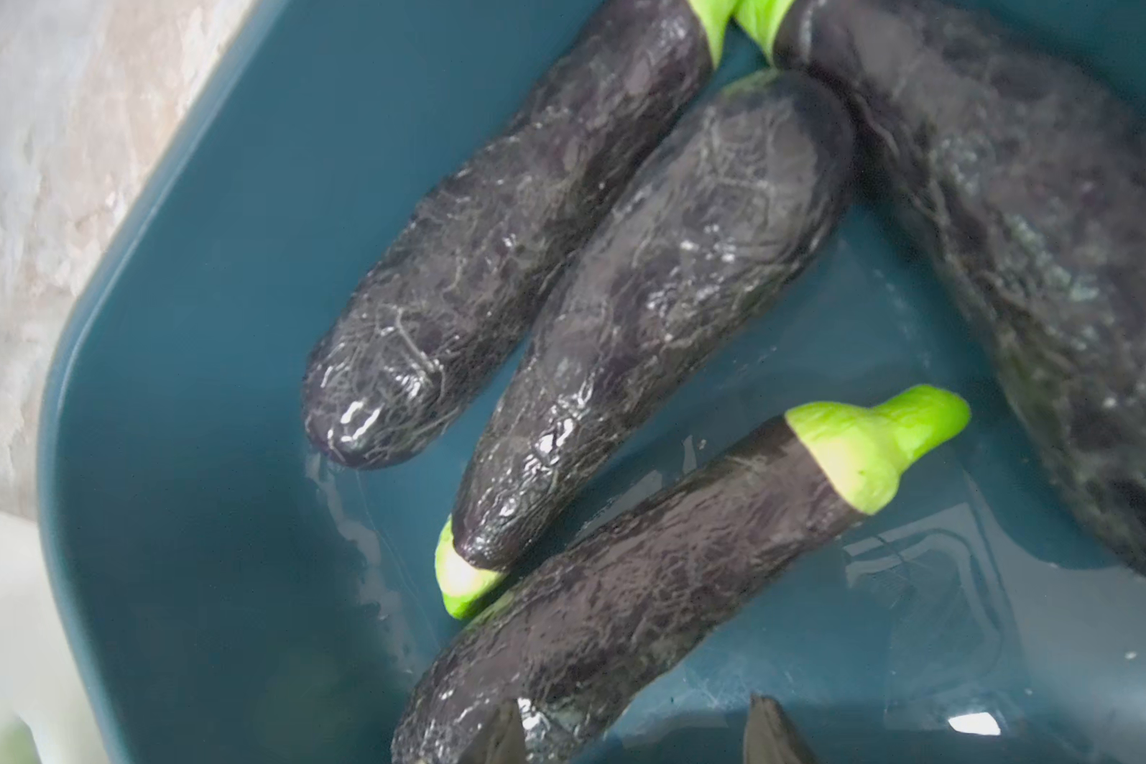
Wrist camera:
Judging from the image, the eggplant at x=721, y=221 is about 14.2 centimeters long.
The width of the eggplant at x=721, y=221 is 3.5 centimeters.
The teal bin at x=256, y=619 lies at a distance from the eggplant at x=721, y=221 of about 16.0 centimeters.
